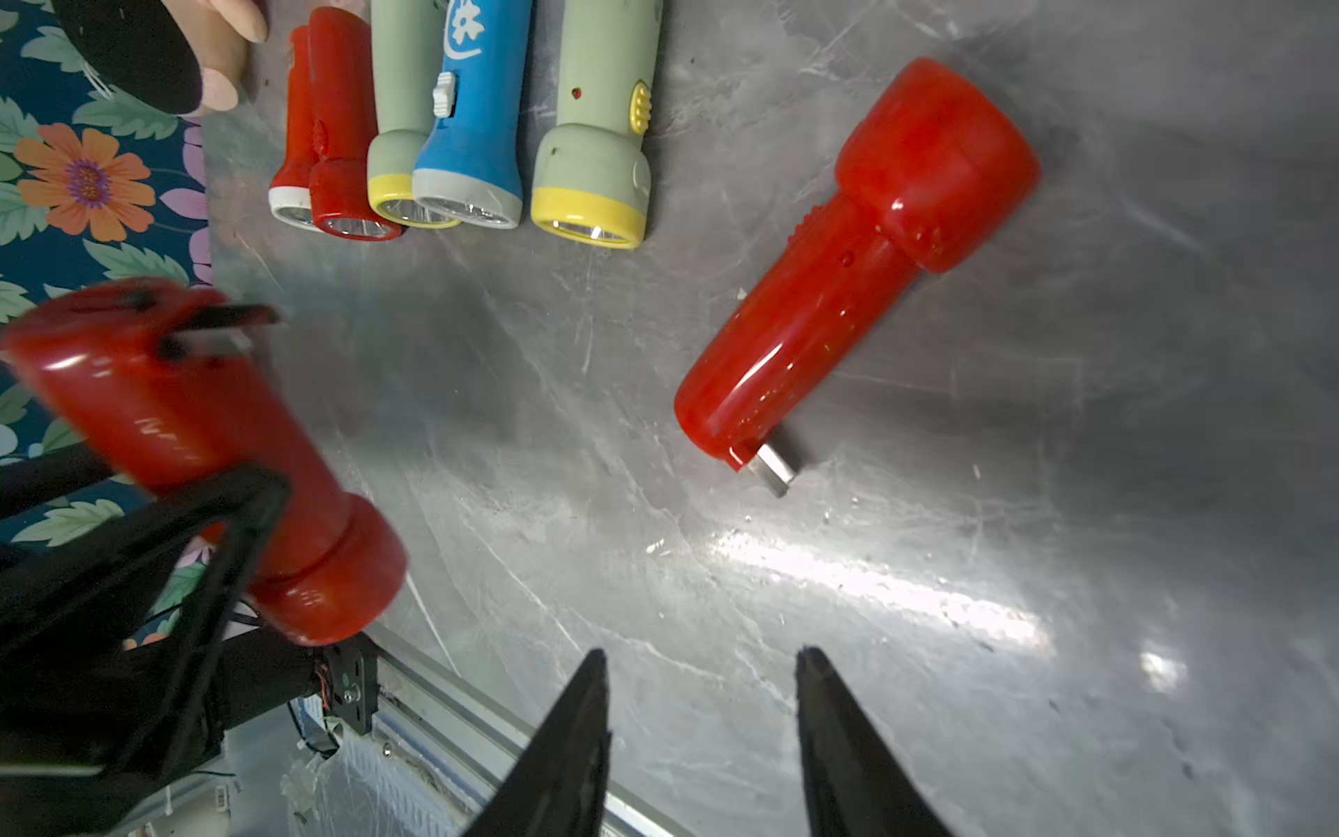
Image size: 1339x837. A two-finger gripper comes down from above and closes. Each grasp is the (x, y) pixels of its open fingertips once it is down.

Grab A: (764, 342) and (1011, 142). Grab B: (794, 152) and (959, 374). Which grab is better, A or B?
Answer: B

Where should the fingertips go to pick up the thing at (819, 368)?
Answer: [[774, 248], [893, 371]]

